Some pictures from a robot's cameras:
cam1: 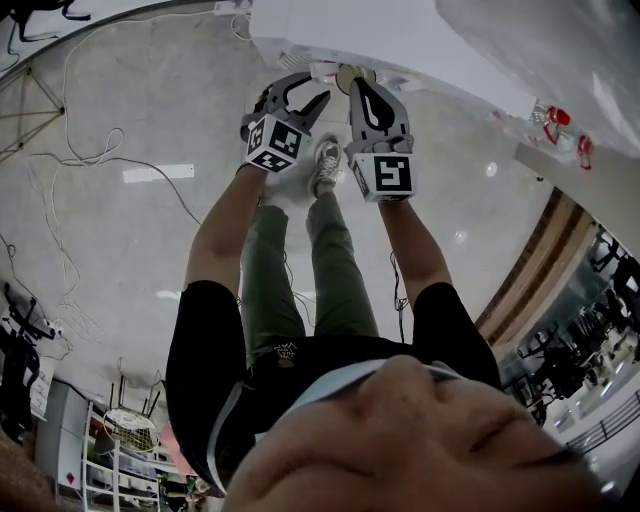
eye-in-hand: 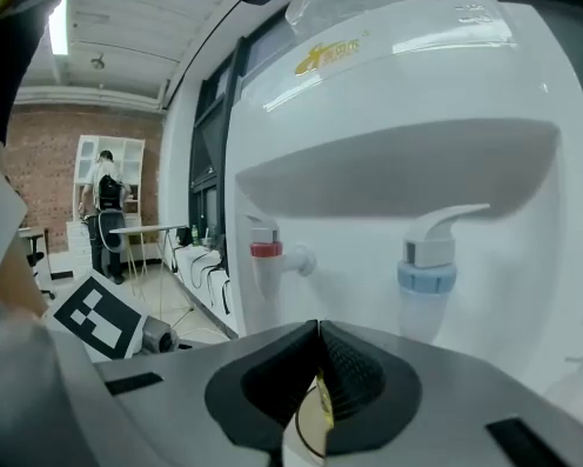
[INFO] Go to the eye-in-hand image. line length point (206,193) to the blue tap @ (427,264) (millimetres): 2483
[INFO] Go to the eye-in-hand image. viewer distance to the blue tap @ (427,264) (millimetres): 58
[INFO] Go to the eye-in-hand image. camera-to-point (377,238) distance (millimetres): 121
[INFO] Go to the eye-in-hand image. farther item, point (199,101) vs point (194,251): point (199,101)
